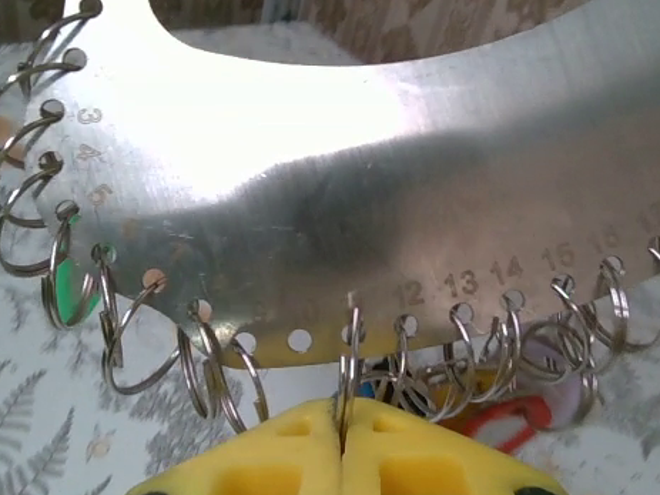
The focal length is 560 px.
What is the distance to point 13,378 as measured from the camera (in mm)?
295

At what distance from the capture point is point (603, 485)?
328 mm

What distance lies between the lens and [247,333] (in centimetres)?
10.2

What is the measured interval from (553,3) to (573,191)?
518 millimetres

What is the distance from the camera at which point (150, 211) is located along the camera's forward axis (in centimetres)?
9.9

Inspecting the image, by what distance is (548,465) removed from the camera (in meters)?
0.330

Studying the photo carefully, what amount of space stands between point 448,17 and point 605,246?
1.944 ft

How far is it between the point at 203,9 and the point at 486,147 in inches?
29.27

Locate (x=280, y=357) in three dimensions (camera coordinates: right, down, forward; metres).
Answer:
(-0.009, 0.020, 0.103)

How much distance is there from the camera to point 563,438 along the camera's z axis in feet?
1.134

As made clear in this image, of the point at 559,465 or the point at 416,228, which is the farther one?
the point at 559,465

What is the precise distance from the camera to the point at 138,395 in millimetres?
304

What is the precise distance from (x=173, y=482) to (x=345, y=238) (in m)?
0.049

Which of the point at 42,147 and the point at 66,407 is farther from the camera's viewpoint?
the point at 66,407

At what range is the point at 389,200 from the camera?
0.100 meters

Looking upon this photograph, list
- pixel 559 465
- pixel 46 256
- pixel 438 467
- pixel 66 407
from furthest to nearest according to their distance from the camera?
pixel 46 256, pixel 559 465, pixel 66 407, pixel 438 467

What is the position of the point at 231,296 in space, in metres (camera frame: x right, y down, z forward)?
(-0.018, 0.009, 0.101)
